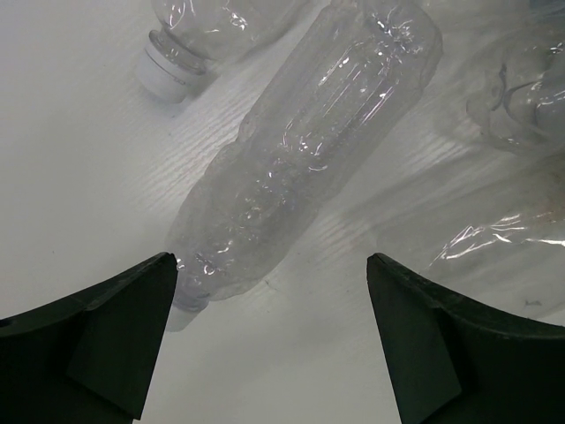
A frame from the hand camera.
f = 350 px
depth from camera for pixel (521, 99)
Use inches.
Roughly 6.3 in from the viewpoint.
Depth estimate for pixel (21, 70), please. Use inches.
About 8.3 in from the camera.
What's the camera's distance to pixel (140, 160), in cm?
It's roughly 22.2 cm from the lens.
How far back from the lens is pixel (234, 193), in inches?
It's roughly 8.6 in from the lens.
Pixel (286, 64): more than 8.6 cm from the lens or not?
yes
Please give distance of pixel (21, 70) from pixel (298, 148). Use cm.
Just about 17.7 cm.
